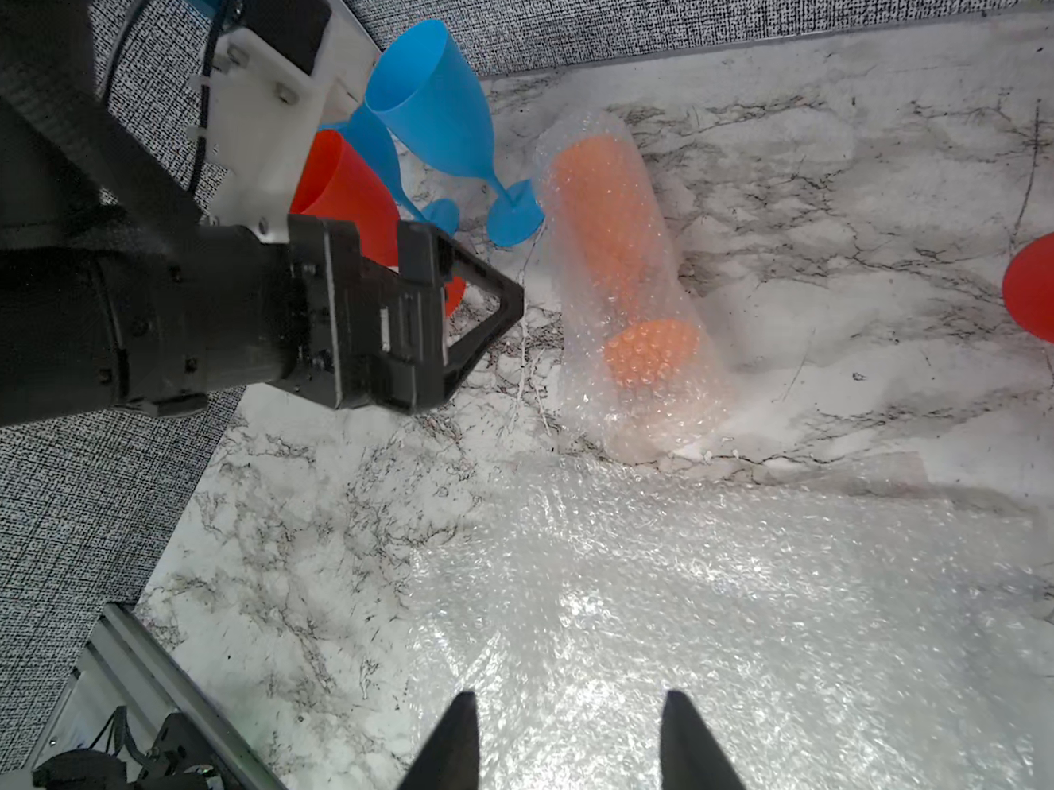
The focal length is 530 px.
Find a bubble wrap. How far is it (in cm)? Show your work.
Position in the image: (824, 613)
Edge pixels: (412, 686), (1007, 688)
Apparent size = √((1007 − 412)² + (688 − 686)²) = 595 px
Actual size ≈ 38.2 cm
Distance = focal length × actual size ÷ apparent size = 530 × 38.2 ÷ 595 = 34.0 cm
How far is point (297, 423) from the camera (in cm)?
61.1
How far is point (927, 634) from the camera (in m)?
0.290
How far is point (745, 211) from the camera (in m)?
0.439
